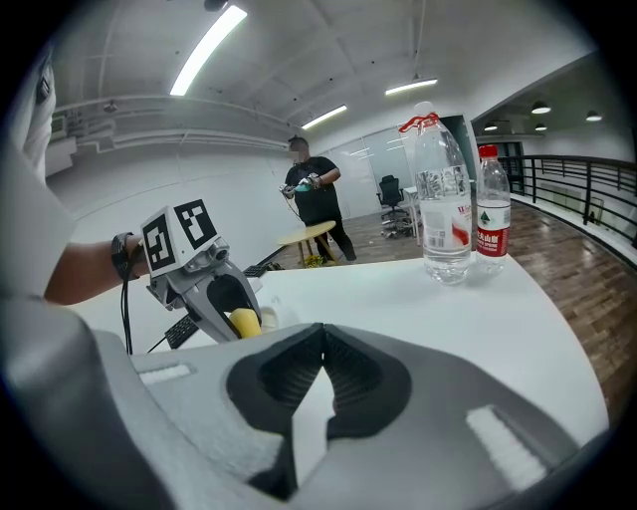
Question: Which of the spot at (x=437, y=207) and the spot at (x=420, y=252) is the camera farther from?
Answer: spot at (x=420, y=252)

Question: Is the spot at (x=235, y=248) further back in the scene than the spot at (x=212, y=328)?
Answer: yes

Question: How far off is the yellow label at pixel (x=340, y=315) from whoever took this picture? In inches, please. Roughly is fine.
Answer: not in frame

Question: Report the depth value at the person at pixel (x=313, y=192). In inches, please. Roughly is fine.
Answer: 56

